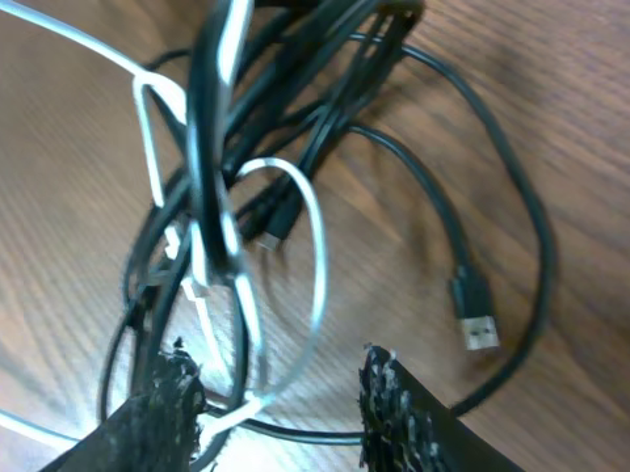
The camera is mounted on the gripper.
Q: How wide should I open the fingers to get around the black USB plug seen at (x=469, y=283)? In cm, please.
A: Something like 1.6 cm.
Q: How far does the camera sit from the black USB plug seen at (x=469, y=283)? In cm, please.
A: Roughly 18.2 cm from the viewpoint.
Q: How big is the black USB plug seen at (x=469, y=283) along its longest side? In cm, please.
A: Estimated 3.4 cm.
